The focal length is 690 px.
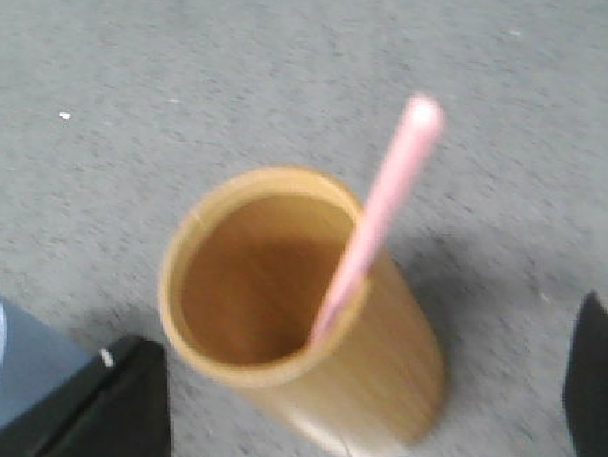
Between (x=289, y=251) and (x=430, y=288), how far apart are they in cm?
9.9

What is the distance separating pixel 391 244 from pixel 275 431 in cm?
11.5

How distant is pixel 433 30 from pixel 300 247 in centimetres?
22.4

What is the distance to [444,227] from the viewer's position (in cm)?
37.5

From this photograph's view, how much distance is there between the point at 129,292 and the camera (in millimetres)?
437

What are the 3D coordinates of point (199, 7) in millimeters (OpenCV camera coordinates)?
(-83, -176, 549)

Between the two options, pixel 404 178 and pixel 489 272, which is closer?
pixel 404 178

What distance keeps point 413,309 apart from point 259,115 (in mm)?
226

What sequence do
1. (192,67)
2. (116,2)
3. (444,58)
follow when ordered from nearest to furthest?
(444,58), (192,67), (116,2)

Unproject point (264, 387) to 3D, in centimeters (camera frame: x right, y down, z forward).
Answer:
(-1.3, 5.1, 22.9)

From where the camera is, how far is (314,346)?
225mm

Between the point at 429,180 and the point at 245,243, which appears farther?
the point at 429,180

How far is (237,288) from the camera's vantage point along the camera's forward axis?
0.291 m

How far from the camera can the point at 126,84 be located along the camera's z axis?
536 mm

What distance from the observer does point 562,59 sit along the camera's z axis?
39.9 cm

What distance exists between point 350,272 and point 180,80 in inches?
13.11

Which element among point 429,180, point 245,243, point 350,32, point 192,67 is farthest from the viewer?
point 192,67

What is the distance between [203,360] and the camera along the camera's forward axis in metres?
0.236

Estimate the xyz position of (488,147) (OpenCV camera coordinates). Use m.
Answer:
(0.106, -0.046, 0.389)

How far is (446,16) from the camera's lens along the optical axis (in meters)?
0.450

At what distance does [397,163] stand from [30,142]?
17.13 inches

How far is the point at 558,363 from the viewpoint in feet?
1.046

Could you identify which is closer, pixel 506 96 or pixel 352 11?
pixel 506 96
